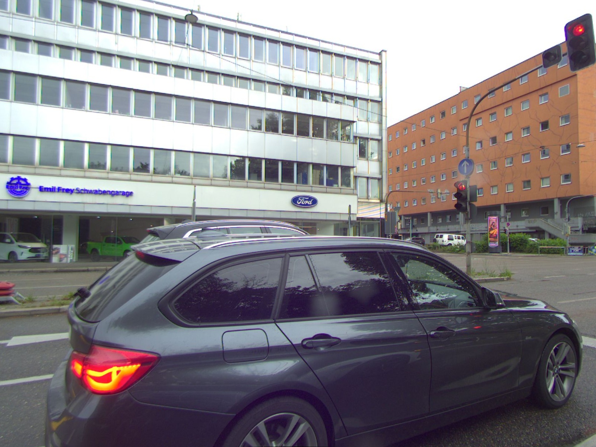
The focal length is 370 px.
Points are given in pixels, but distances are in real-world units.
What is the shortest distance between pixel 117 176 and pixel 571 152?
5575 cm

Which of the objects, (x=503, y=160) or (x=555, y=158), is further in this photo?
(x=503, y=160)

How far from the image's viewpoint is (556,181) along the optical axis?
51.6 meters

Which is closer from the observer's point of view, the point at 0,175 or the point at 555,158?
the point at 0,175

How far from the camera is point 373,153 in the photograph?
35.4 metres

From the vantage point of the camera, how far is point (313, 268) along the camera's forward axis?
127 inches

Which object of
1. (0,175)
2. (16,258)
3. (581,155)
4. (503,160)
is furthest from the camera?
(503,160)

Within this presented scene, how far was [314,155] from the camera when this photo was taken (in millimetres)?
27814

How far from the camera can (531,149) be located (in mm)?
55092

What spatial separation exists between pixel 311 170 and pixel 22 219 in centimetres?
2675

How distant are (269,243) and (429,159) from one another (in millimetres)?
78559

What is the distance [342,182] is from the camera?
95.6ft

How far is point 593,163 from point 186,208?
2188 inches

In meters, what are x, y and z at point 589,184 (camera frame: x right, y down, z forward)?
(39.88, -5.10, 50.50)

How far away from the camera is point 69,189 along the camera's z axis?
21428mm

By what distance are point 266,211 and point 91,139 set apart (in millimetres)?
11745

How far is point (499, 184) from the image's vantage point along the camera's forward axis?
6001cm

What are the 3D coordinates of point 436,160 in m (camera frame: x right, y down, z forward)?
(27.47, -11.93, 72.96)

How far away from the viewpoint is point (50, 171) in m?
21.2

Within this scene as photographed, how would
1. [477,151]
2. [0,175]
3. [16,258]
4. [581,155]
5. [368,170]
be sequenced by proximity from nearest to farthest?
[0,175] → [16,258] → [368,170] → [581,155] → [477,151]

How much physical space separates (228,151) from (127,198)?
23.5ft

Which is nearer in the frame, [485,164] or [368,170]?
[368,170]

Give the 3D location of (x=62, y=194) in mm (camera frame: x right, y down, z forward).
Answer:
(-13768, -1625, 21366)
